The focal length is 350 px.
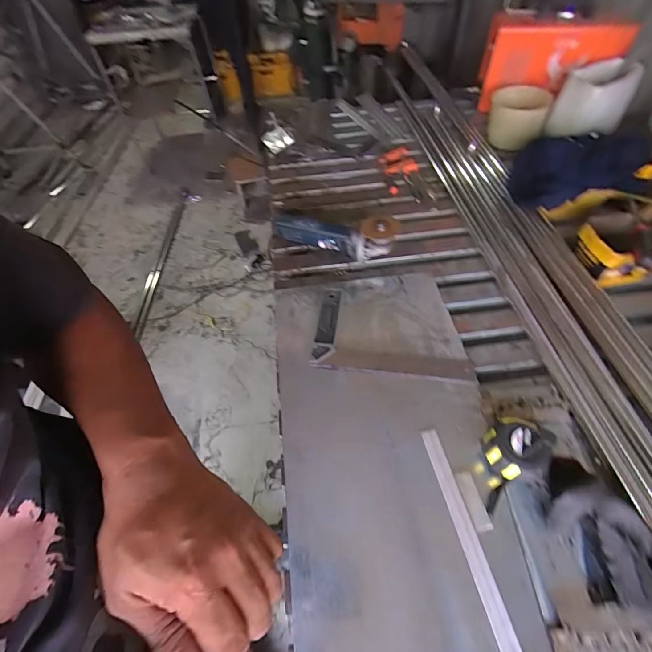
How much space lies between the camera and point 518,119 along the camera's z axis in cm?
96.6

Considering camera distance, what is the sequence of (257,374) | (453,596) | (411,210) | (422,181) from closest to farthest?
(453,596) < (411,210) < (422,181) < (257,374)

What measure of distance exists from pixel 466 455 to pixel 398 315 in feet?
0.926

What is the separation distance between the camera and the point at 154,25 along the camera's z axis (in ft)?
6.295

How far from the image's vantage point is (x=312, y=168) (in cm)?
103.3

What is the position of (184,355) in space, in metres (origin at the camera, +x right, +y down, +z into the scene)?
(-0.686, 0.144, 1.704)

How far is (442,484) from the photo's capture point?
502mm

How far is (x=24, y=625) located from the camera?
0.639ft

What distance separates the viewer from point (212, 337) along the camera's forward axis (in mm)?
1768

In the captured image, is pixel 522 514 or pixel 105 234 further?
pixel 105 234

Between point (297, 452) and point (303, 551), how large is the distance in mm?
132

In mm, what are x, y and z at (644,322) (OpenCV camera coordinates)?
(607, -6, 669)

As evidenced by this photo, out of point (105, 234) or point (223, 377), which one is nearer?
point (223, 377)

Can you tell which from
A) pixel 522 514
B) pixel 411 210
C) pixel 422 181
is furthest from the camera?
pixel 422 181

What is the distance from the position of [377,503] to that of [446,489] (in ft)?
0.330

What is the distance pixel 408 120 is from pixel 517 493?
1.136 metres

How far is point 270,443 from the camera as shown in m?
1.449

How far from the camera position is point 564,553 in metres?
0.459

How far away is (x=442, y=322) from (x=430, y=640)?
1.579ft

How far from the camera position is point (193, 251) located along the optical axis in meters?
2.158

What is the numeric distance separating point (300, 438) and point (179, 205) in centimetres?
235.1

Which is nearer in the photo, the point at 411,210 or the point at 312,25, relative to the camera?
the point at 411,210

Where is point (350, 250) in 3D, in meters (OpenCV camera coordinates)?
(0.054, -0.166, 0.772)
